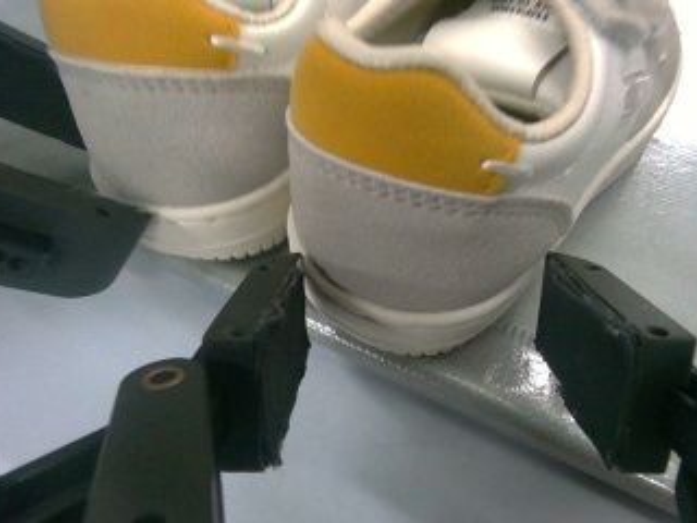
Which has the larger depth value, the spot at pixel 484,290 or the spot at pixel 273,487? spot at pixel 273,487
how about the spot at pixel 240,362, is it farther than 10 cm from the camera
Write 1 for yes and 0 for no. 0
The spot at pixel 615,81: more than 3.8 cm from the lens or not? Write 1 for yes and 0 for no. 1
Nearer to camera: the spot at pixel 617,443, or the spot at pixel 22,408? spot at pixel 617,443
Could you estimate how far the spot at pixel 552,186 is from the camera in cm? 7.3
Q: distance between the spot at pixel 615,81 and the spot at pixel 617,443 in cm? 5.7
